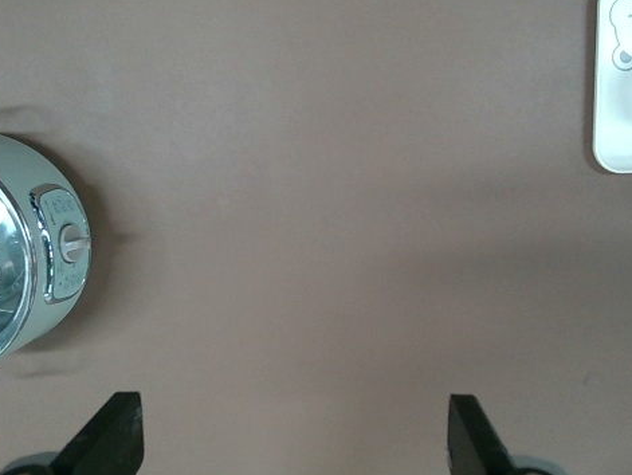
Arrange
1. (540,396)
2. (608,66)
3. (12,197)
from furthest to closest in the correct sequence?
(540,396), (608,66), (12,197)

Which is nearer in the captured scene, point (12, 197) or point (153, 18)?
point (12, 197)

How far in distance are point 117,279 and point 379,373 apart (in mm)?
339

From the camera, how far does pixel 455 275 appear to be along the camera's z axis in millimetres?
624

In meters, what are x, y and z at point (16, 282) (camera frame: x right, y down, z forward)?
(-0.321, 0.048, 0.563)

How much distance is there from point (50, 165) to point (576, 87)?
602 mm

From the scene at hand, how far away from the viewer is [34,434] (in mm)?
669

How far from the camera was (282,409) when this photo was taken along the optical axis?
0.657 metres

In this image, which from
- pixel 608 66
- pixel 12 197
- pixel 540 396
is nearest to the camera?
pixel 12 197

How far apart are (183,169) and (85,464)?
0.518 m

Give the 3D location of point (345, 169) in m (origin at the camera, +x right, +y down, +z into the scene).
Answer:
(0.035, -0.079, 0.606)

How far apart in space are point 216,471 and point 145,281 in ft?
0.861

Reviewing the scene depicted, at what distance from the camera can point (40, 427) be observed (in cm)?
66.7

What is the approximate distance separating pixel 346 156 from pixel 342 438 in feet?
1.158

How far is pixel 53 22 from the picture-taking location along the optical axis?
585 mm

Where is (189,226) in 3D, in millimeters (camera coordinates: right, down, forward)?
(-149, -14, 621)

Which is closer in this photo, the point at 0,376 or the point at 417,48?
the point at 417,48

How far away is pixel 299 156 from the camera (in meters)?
0.604

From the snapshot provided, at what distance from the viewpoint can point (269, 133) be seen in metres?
0.601

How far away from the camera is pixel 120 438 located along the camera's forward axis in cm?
13.8

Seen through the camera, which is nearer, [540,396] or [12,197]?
[12,197]

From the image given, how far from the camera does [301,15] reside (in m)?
0.578

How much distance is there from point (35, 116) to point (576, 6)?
0.631 metres
